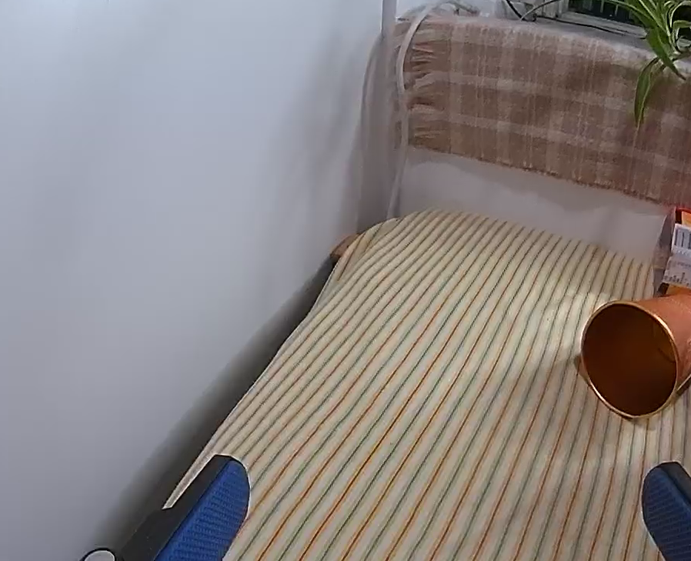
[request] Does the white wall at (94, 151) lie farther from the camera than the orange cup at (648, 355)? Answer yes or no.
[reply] No.
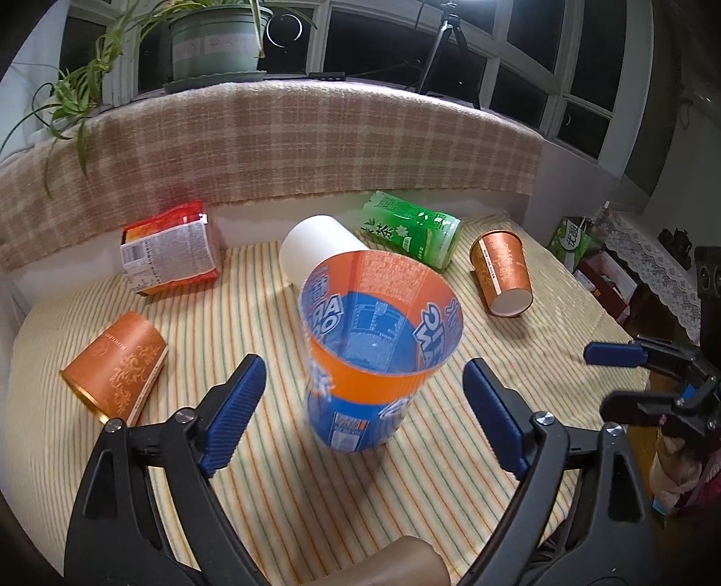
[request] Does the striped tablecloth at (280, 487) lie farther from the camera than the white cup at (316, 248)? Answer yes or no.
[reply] No.
